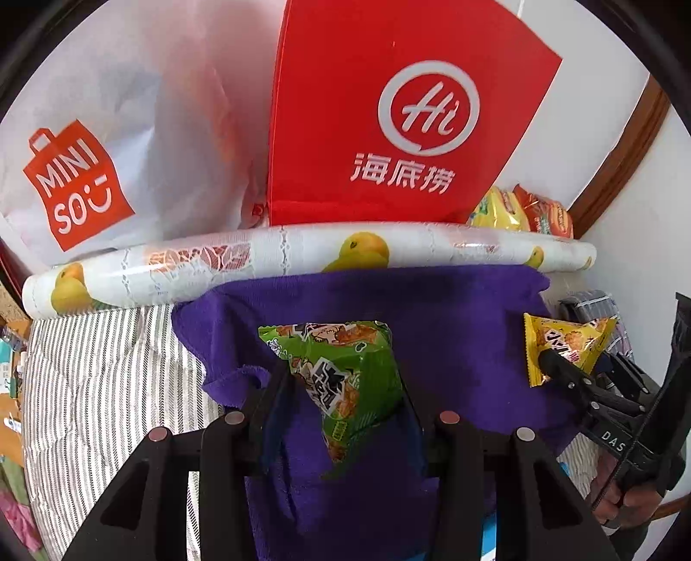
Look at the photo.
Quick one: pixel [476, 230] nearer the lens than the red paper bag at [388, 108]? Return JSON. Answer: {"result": false}
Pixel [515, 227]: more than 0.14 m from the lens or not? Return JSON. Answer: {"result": true}
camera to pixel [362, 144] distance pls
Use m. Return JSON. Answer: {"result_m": 0.175}
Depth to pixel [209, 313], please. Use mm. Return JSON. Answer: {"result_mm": 163}
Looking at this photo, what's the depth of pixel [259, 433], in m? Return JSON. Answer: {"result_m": 0.069}
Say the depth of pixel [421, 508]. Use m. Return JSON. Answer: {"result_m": 0.138}
